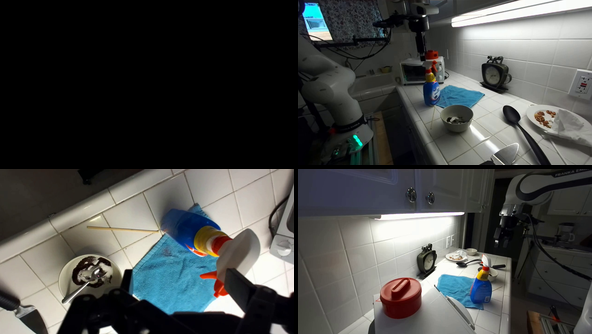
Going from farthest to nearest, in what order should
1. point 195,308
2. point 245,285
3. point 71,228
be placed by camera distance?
point 195,308, point 71,228, point 245,285

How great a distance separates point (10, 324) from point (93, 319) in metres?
0.531

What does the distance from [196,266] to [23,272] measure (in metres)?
0.466

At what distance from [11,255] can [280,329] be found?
33.08 inches

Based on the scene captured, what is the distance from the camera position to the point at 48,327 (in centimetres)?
49.6

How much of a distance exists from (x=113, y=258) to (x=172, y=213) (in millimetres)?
195

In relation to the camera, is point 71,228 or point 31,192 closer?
point 71,228

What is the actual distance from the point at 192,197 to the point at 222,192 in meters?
0.082

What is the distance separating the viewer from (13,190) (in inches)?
47.55

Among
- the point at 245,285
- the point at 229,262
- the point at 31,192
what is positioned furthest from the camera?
the point at 31,192

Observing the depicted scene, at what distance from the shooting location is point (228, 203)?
46.8cm

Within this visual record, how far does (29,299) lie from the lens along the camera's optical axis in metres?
0.460

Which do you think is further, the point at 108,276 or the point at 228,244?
the point at 108,276

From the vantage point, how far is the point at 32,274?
0.441 m

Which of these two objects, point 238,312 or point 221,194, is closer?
point 221,194

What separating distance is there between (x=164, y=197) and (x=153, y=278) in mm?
229

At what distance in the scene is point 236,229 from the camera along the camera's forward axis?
1.634ft

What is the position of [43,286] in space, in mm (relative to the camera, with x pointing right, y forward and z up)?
(-273, 456, -94)

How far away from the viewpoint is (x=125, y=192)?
0.417 metres

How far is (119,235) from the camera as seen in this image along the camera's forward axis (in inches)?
17.63

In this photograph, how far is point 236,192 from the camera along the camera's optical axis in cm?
46.1

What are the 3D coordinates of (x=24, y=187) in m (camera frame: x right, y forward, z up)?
(-0.858, 1.210, 0.451)

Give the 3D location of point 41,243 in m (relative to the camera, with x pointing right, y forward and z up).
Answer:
(-0.258, 0.421, 0.019)
